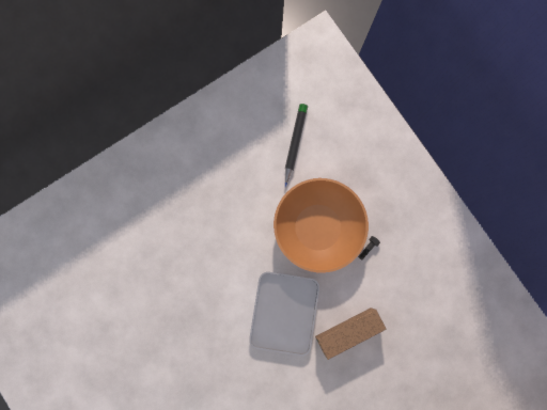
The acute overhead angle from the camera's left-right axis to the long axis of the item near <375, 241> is 49 deg.
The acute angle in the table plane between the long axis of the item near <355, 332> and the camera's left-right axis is 26 deg.
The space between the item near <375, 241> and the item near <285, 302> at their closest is 7.6 centimetres.
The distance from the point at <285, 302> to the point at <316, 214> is 15.0 centimetres.
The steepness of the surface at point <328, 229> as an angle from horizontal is 0 deg.
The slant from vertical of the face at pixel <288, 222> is 52 deg.
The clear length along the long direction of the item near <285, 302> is 11.4 centimetres.
